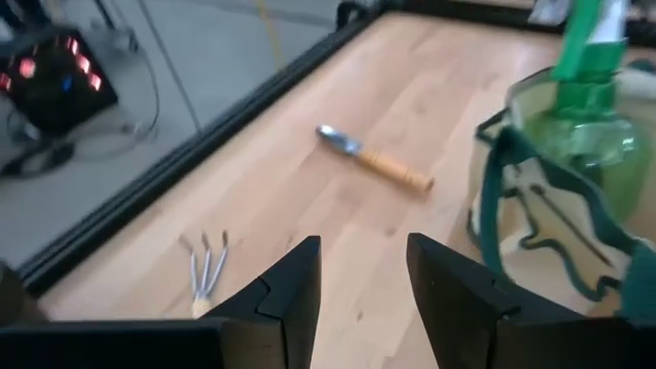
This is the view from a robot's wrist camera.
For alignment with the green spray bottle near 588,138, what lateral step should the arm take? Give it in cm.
Right: 15.8cm

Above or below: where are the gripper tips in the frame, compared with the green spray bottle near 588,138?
Below

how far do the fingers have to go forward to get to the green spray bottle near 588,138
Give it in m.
0.116m

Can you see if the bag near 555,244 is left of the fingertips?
No

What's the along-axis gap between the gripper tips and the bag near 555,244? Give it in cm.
7.1cm

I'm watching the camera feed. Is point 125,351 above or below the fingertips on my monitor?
Below

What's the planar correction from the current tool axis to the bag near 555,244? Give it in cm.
Right: 11.9cm, then down: 4.0cm

